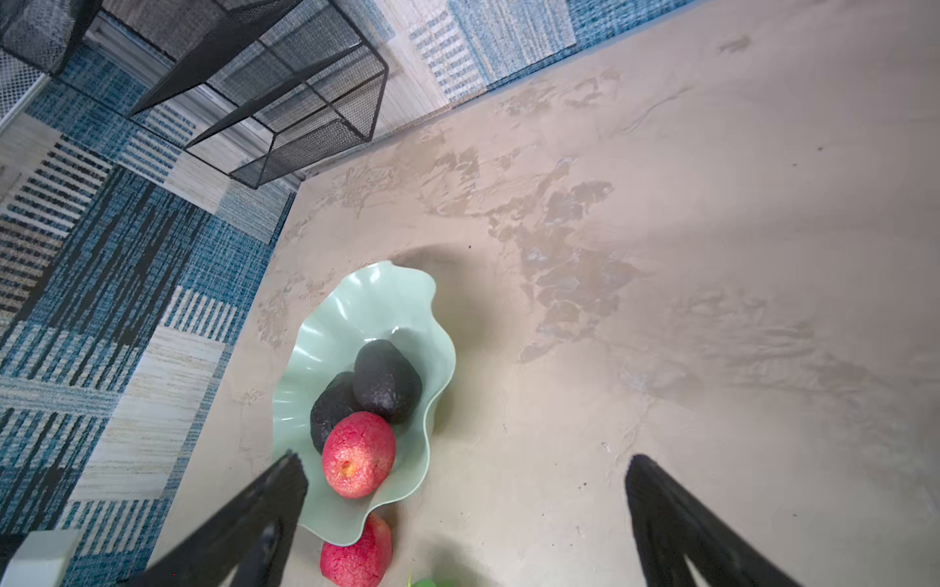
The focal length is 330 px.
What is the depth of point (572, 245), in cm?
30.1
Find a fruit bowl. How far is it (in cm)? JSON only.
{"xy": [377, 304], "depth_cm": 36.6}
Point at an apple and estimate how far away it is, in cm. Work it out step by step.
Position in the image: (360, 443)
Opposite edges: (332, 431), (385, 478)
Apparent size = √((385 − 332)² + (478 − 431)²) = 71 px
Physical size ≈ 5.3 cm
Depth = focal length × physical size ÷ apparent size = 330 × 5.3 ÷ 71 = 24.6 cm
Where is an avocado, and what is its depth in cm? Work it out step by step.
Position in the image: (387, 382)
Opposite edges: (357, 354), (411, 412)
Apparent size = √((411 − 357)² + (412 − 354)²) = 79 px
Physical size ≈ 7.5 cm
Depth = focal length × physical size ÷ apparent size = 330 × 7.5 ÷ 79 = 31.3 cm
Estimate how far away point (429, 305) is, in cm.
27.2
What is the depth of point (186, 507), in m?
0.488
